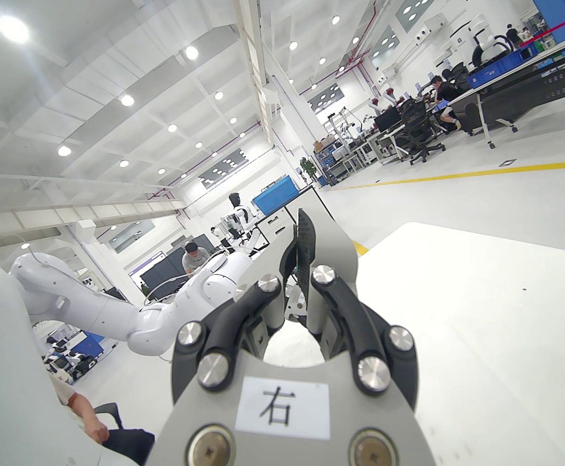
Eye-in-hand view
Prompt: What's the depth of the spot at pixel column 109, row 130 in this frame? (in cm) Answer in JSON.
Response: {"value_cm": 339.3}

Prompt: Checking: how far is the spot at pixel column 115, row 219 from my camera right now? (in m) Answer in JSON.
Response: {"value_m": 5.134}

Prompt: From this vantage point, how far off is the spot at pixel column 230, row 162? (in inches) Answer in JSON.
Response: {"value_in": 245.1}

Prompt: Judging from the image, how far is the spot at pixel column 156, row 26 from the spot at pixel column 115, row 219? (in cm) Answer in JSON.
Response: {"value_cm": 433.3}

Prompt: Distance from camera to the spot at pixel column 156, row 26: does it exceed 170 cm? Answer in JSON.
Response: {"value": true}

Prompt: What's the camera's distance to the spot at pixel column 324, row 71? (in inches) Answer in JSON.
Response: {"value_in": 218.9}

